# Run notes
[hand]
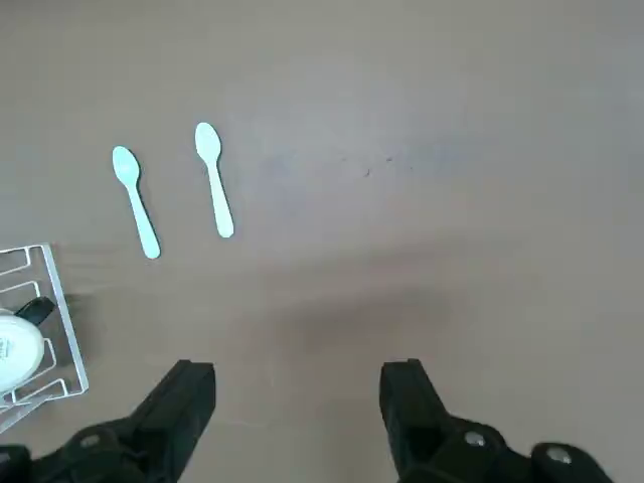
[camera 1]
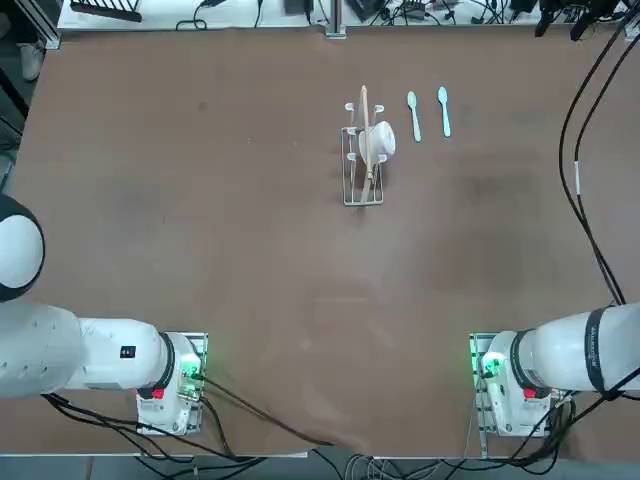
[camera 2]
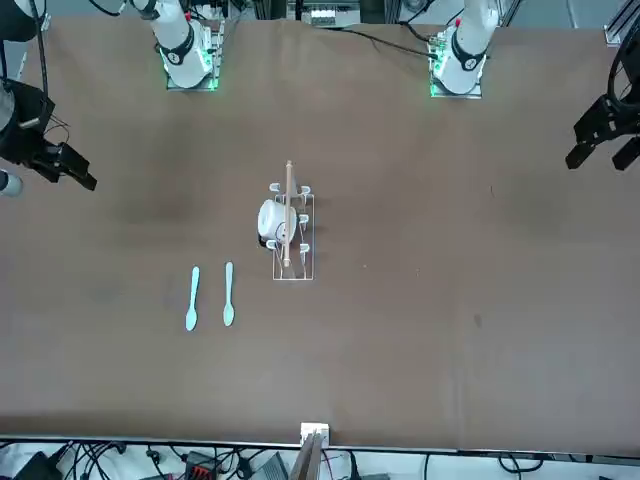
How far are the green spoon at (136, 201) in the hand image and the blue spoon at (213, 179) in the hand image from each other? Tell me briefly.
Somewhere around 114 mm.
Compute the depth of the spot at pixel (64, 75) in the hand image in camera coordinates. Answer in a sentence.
That's 525 mm.
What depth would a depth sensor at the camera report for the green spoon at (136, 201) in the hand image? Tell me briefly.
Close to 541 mm.
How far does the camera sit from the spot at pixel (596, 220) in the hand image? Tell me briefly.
Depth: 540 mm.
